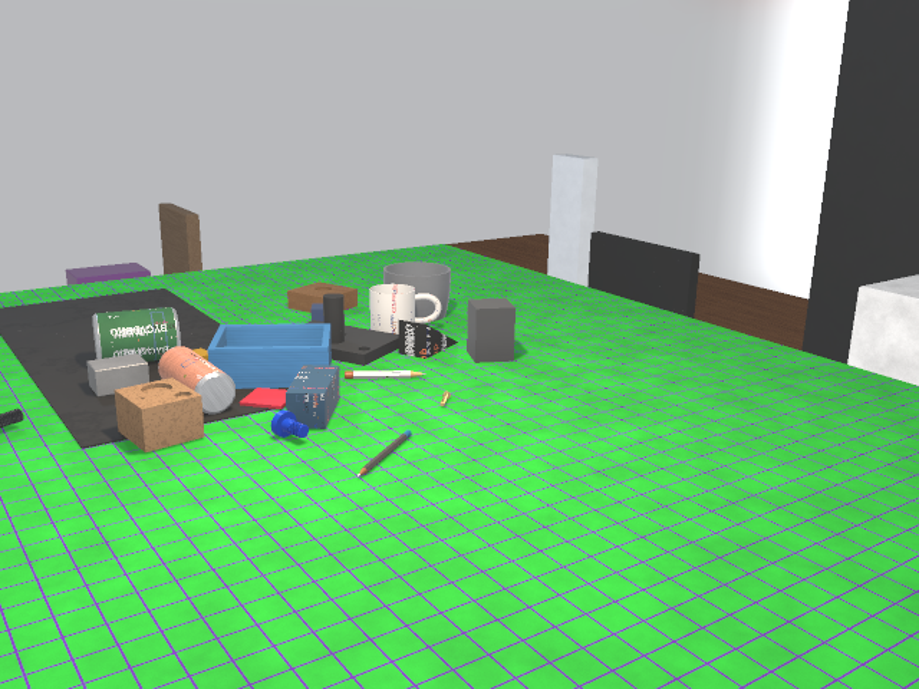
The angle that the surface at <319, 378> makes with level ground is 0°.
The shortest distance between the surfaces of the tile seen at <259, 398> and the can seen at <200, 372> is 1.5 cm.
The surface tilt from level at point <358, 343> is 1°.
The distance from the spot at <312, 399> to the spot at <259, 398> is 12.4 cm.
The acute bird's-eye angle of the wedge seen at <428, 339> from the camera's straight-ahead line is 29°.
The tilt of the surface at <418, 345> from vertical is 0°.
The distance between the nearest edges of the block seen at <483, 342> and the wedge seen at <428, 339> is 3.3 cm.
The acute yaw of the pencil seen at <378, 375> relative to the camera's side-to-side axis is 6°.
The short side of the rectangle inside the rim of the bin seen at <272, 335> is 9.8 cm.
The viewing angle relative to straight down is 73°.
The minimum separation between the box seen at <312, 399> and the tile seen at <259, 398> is 1.3 cm.
